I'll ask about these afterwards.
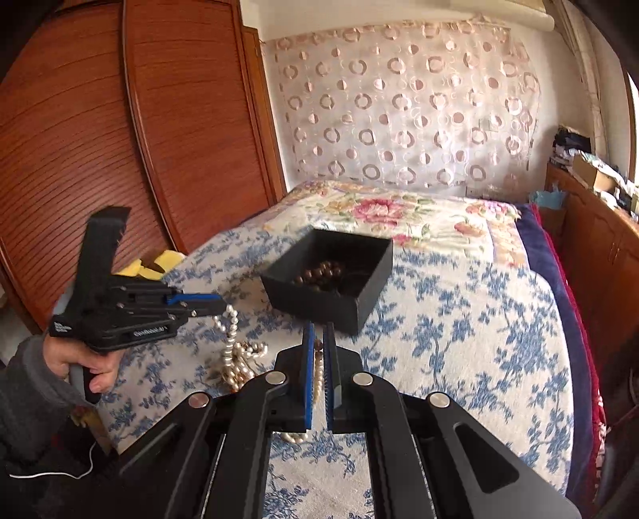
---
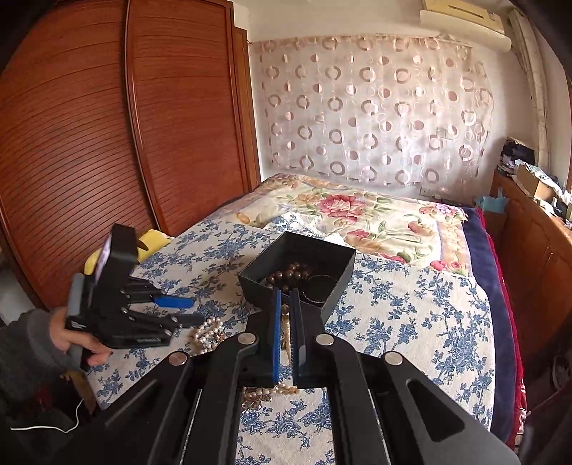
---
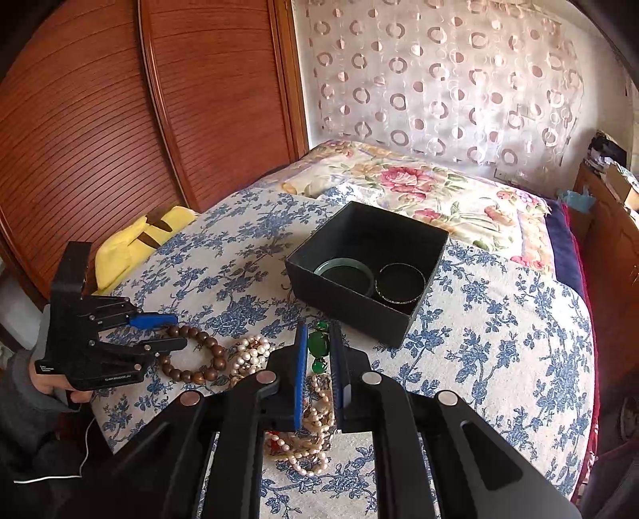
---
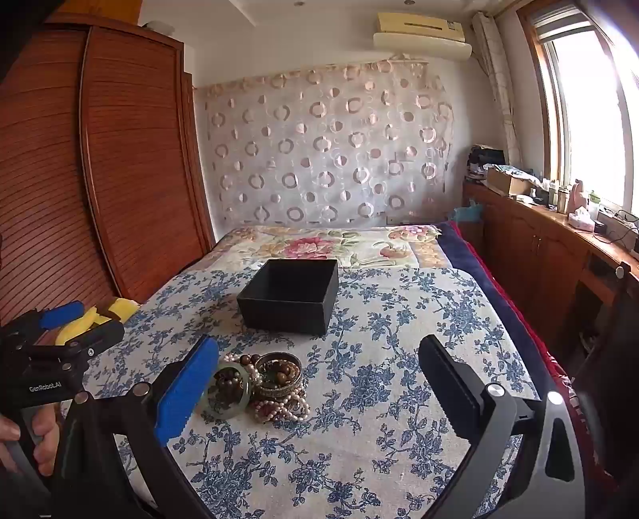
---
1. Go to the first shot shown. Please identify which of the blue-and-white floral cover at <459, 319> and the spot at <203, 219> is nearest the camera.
blue-and-white floral cover at <459, 319>
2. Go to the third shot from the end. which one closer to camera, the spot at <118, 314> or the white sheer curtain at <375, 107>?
spot at <118, 314>
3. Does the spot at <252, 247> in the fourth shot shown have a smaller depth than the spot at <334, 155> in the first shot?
yes
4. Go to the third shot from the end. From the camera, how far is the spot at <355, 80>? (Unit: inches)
59
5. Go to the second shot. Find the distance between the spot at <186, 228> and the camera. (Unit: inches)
43
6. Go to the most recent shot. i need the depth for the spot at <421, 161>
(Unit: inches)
74
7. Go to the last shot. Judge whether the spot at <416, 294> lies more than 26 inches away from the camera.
no
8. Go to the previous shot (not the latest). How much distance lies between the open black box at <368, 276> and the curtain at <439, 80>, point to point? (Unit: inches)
76
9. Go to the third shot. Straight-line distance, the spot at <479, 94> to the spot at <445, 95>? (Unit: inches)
11
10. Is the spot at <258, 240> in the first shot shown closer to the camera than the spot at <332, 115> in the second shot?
yes
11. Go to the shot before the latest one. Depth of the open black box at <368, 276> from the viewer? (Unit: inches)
11
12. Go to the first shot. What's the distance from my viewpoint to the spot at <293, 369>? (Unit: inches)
3
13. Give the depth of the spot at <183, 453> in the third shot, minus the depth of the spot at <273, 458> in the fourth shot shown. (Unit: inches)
-5
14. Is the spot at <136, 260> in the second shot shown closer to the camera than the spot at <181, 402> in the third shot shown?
no
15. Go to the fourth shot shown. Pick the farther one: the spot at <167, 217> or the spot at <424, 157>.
spot at <424, 157>
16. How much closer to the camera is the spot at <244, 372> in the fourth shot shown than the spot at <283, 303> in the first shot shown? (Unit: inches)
2
